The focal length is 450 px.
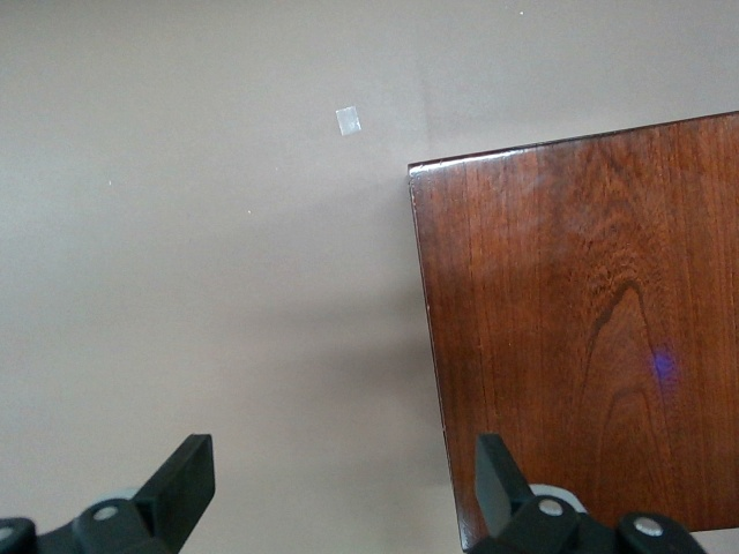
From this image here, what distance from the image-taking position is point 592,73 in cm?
50.8

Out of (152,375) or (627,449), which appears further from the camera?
(152,375)

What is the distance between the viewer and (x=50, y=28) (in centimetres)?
53.3

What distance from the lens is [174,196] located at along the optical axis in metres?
0.56

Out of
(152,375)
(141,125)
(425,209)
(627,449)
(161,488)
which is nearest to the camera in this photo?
(161,488)

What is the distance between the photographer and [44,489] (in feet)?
2.14

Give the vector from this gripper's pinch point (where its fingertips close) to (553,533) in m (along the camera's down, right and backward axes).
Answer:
(-0.007, 0.050, 0.068)

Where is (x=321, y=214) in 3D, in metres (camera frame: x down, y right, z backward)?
(-0.084, -0.064, -0.557)

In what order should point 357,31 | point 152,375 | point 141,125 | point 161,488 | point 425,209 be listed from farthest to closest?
point 152,375 > point 141,125 > point 357,31 > point 425,209 > point 161,488

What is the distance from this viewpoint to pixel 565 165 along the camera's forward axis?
33.0 cm

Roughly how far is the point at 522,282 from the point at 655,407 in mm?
153

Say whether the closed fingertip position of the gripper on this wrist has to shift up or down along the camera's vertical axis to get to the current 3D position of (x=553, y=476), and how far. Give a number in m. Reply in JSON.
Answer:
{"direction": "down", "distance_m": 0.102}

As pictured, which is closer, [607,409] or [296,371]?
[607,409]

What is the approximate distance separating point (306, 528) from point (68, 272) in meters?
0.48

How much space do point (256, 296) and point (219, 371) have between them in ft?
0.39

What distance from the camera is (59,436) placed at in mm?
636

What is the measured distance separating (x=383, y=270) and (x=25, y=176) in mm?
474

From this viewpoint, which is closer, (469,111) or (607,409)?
(607,409)

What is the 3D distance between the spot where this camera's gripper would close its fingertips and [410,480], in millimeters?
503

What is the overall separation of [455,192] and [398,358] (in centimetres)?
29.9

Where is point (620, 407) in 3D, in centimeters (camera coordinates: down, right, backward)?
(10.3, 20.2, -36.2)

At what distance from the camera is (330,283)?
22.53 inches

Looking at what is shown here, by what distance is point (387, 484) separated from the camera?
61.9 centimetres

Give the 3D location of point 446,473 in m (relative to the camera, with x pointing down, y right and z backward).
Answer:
(0.263, 0.100, -0.611)

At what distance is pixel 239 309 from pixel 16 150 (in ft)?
1.13

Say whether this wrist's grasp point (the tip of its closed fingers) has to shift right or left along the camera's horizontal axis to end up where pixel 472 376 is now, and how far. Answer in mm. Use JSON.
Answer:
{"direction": "right", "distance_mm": 91}

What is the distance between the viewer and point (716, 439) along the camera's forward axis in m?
0.36
